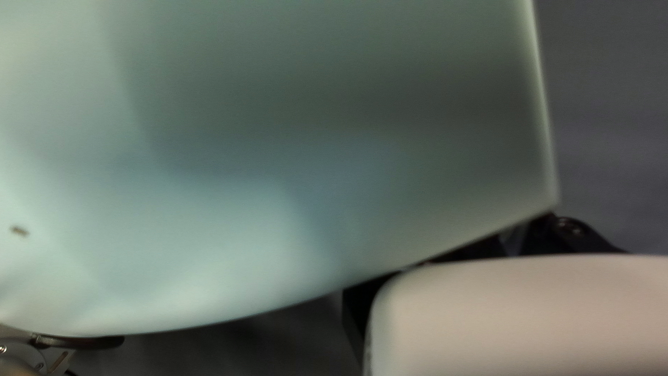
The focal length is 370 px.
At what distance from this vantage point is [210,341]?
744 millimetres

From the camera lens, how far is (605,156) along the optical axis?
0.396 metres

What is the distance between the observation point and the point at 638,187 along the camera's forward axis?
0.409 m

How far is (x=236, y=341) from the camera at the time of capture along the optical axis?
74.2 cm

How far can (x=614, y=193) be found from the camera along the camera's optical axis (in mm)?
429

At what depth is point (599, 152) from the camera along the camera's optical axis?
397 mm

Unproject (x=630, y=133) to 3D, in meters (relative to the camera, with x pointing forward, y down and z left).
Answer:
(0.366, -0.054, -0.300)

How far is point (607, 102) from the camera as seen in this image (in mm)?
354

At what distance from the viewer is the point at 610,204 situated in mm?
442

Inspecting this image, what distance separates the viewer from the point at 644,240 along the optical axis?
467 mm

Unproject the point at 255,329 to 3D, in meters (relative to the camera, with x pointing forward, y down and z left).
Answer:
(0.751, 0.288, 0.150)
